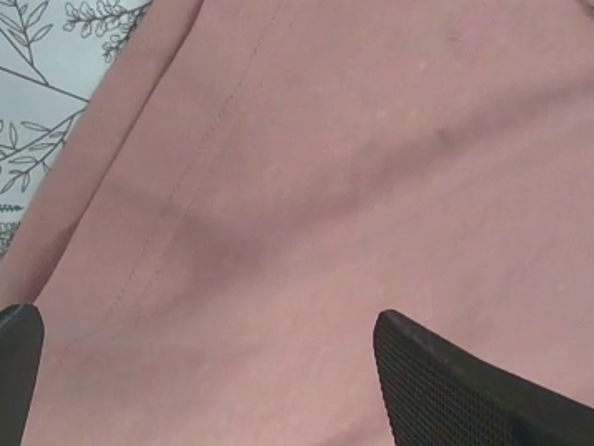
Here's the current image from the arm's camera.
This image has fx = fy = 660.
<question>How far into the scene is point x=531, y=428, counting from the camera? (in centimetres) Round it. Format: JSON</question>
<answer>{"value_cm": 8}</answer>
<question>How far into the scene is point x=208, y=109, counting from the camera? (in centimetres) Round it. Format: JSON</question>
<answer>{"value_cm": 19}</answer>
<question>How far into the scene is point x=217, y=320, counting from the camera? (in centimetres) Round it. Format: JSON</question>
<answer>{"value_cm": 20}</answer>
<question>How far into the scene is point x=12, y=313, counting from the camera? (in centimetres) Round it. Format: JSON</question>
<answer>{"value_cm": 13}</answer>
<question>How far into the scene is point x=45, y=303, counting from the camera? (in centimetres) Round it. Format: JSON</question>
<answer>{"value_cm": 18}</answer>
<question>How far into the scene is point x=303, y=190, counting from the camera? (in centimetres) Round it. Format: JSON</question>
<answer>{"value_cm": 21}</answer>
